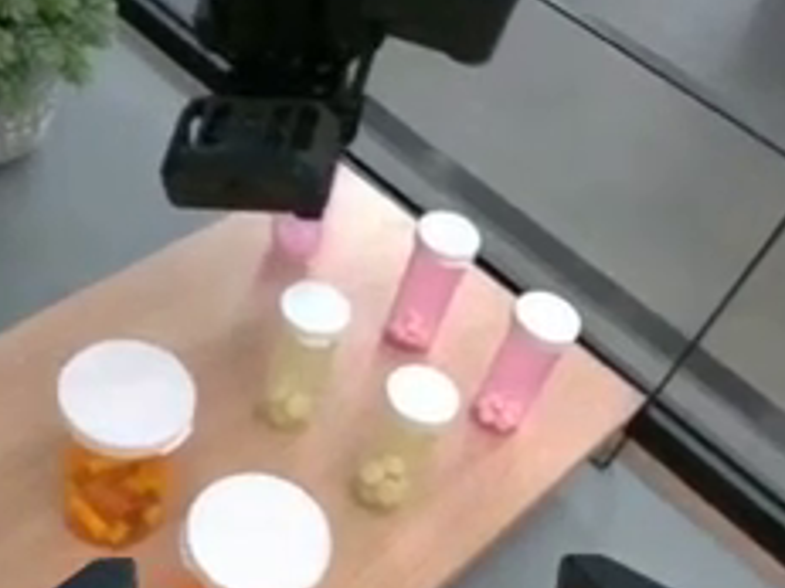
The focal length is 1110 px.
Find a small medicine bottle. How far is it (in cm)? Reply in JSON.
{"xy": [127, 399], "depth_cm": 35.6}
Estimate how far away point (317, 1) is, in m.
0.372
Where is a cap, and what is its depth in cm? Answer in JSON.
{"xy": [256, 521], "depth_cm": 33.9}
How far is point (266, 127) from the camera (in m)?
0.392
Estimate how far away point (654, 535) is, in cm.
50.3
